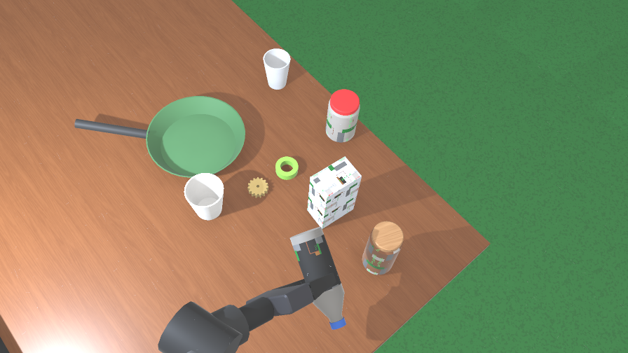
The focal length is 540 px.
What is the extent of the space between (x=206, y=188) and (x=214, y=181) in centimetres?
4.2

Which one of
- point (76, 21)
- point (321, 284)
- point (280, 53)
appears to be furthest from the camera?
point (76, 21)

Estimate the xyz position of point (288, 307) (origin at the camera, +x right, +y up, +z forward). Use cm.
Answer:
(-4.3, -21.9, 89.8)

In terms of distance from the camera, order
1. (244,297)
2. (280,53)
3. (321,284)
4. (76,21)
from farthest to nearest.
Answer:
1. (76,21)
2. (280,53)
3. (244,297)
4. (321,284)

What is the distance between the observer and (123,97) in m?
1.418

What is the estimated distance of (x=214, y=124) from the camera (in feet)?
4.544

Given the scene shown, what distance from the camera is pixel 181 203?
1275 millimetres

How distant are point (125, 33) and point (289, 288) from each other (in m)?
0.968

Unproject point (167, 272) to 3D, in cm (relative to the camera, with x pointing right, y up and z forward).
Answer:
(-32.5, -21.3, 119.0)

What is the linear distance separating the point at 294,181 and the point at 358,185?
0.202 m

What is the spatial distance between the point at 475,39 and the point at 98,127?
202.7cm

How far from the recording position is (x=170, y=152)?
1.338m

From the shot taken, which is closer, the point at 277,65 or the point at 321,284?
the point at 321,284

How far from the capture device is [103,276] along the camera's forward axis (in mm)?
1179

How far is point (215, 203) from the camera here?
1176 millimetres

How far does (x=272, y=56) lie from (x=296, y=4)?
146.8cm

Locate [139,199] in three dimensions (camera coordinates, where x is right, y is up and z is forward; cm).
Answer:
(-41.3, -5.4, 127.5)

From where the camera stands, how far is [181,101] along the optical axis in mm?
1371

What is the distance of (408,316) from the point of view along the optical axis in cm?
116.9

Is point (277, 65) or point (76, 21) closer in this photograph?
point (277, 65)

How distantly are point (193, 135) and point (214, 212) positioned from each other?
0.813 feet

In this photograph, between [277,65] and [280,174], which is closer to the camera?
[280,174]

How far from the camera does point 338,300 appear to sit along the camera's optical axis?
101.4cm
